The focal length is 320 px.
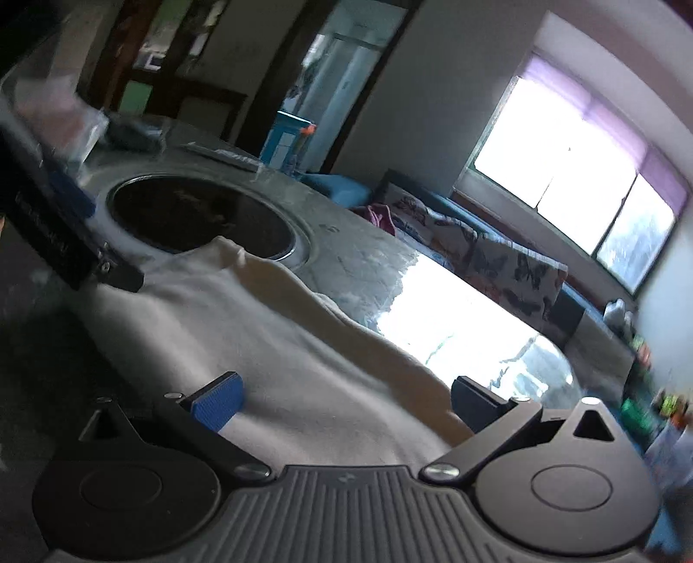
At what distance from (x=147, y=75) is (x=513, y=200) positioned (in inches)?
136.08

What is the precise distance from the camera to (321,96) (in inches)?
145.23

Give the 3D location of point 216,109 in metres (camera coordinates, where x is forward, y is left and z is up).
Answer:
(2.108, 1.062, 1.537)

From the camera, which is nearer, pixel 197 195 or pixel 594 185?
pixel 197 195

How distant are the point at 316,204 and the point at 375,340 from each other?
0.410 m

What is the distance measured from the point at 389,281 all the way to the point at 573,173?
2.767 metres

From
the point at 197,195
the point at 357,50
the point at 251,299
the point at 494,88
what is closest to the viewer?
the point at 251,299

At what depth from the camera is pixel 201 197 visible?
372 millimetres

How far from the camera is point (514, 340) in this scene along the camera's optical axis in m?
0.465

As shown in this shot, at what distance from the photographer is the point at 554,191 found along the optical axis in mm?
2238

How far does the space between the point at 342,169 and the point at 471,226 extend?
929 mm

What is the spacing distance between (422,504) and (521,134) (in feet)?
9.751

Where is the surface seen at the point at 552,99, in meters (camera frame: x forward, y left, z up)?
(1.937, -1.768, 1.725)

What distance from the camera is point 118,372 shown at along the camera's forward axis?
13.3 centimetres

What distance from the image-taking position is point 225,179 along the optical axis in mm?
467

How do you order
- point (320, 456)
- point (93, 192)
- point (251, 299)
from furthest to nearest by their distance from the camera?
point (93, 192)
point (251, 299)
point (320, 456)

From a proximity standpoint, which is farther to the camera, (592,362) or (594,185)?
(594,185)

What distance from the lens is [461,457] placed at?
6.0cm

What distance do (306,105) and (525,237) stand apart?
329.5cm

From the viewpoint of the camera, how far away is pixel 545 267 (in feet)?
5.366

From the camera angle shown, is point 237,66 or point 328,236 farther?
point 237,66

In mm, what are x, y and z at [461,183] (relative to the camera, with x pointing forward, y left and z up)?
(2387, -926, 945)

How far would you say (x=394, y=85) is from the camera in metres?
1.753
